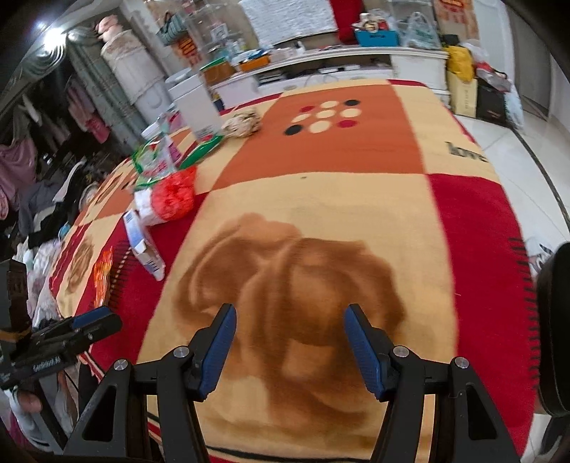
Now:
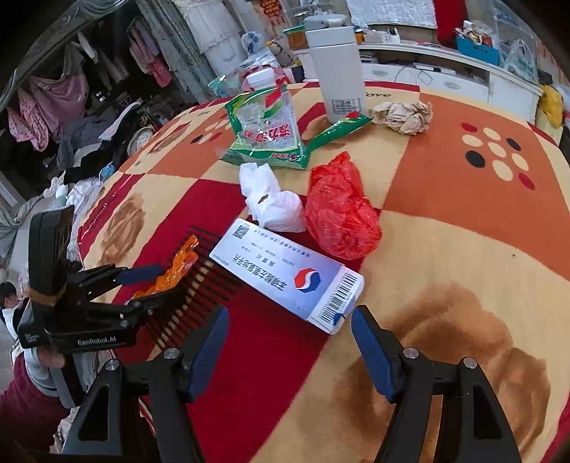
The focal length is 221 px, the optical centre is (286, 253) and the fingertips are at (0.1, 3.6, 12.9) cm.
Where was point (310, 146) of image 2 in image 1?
[180, 168]
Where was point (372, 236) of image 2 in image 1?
[183, 204]
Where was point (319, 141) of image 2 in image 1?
[185, 164]
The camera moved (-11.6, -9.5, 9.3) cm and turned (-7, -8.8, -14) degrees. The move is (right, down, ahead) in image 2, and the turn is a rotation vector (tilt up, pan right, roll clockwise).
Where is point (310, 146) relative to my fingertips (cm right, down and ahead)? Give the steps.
Match in image 1: (180, 168)
Lens distortion: too large to triangulate
Depth by eye ~ 24.0 cm
Right of the camera ~ 2.8 cm
Down from the camera ~ -12.8 cm
From the fingertips = (right, down, depth) - fingertips = (2.8, -12.8, 24.0) - (0.1, 3.6, 12.9) = (2.7, -16.4, 11.1) cm
Would the fingertips close on that exact spot? no
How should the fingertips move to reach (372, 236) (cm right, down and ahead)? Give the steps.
Match in image 1: (183, 204)
Lens distortion: too large to triangulate
Depth by eye ~ 13.0 cm
Right of the camera ~ 5.3 cm
Down from the camera ~ -1.1 cm
From the fingertips = (right, down, depth) - fingertips = (5.3, -1.1, 13.0) - (0.1, 3.6, 12.9) = (5.2, -4.7, 0.1) cm
Would the fingertips close on that exact spot? no
